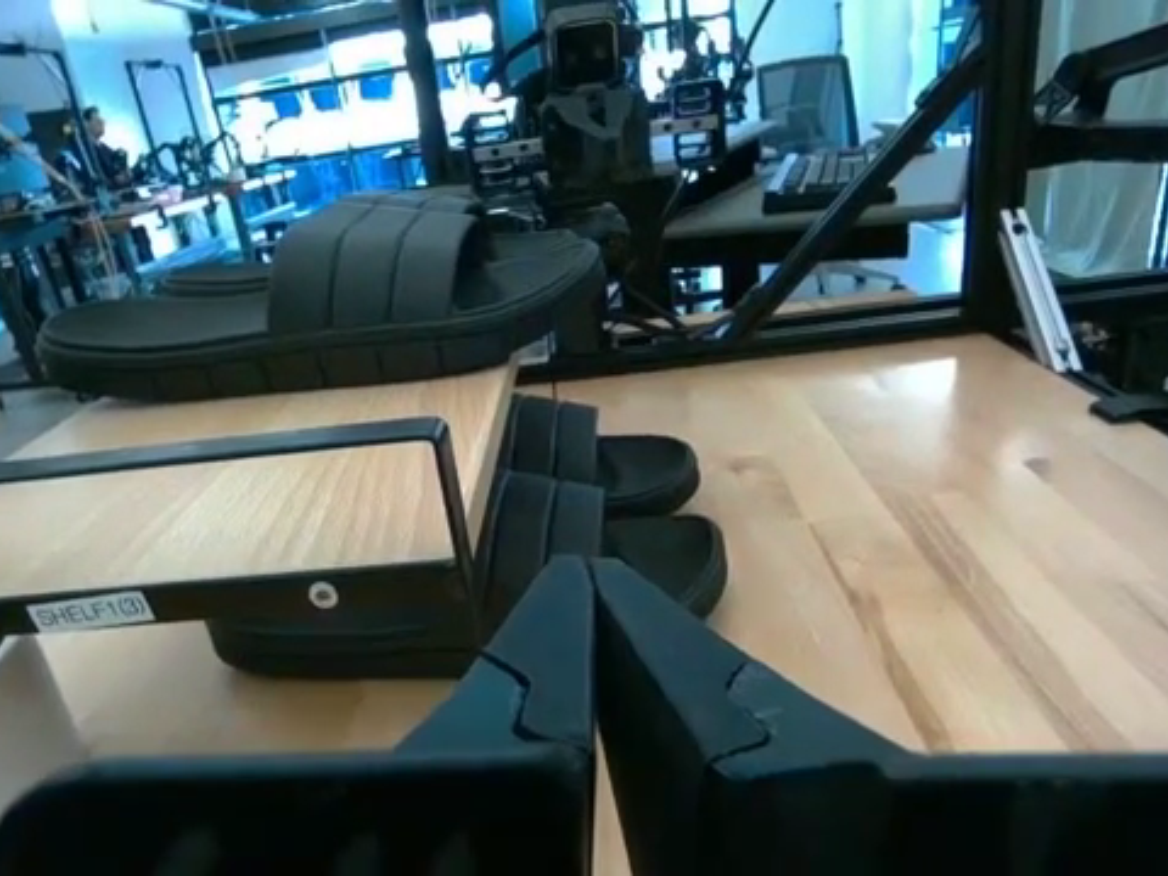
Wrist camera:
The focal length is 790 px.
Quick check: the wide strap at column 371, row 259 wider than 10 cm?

No.

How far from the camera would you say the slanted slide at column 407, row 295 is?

27.9 cm.

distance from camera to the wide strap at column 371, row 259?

28.5 cm.

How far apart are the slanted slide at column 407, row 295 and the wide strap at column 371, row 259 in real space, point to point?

2.1 cm.

